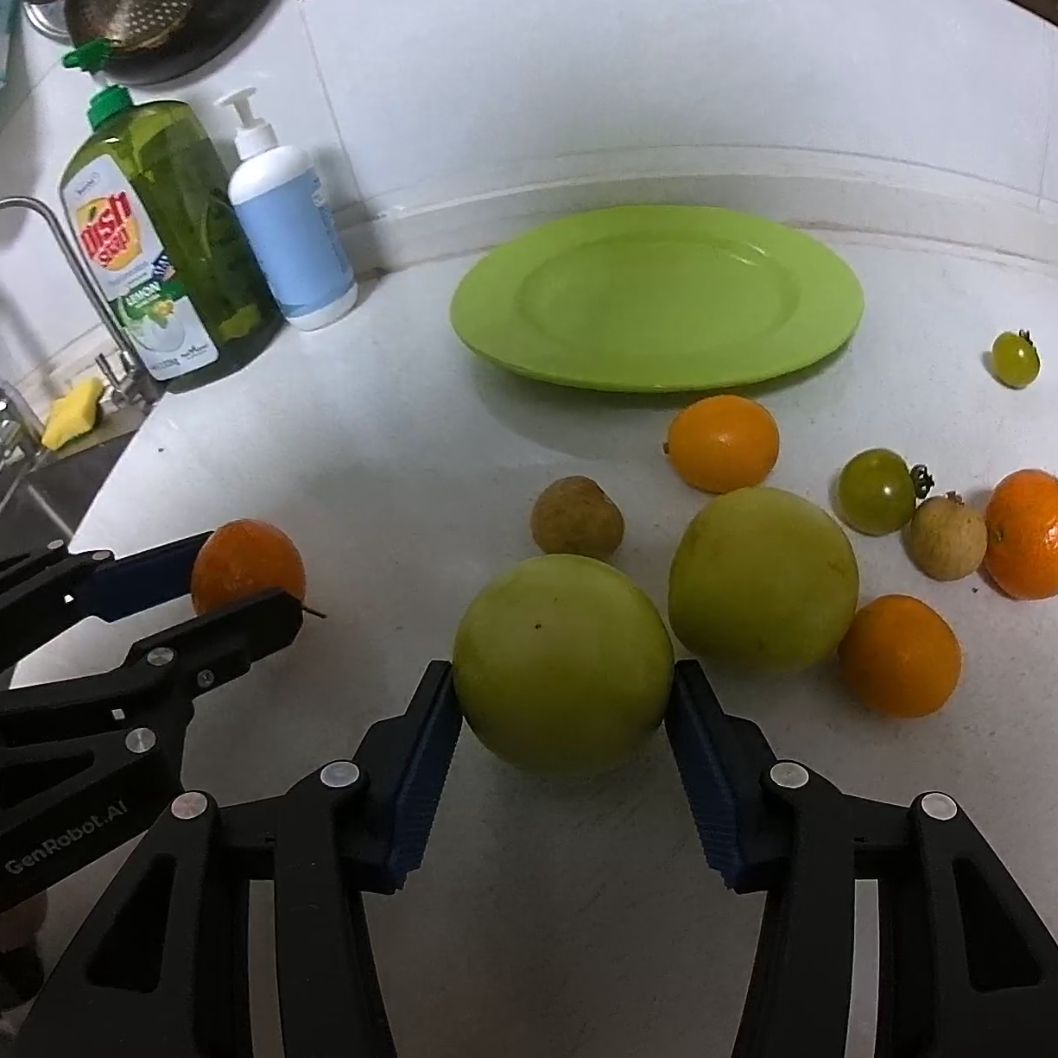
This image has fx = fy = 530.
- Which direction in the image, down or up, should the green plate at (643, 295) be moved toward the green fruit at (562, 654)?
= down
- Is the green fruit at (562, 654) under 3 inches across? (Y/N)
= Y.
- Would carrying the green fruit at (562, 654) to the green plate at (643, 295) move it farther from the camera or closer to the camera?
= farther
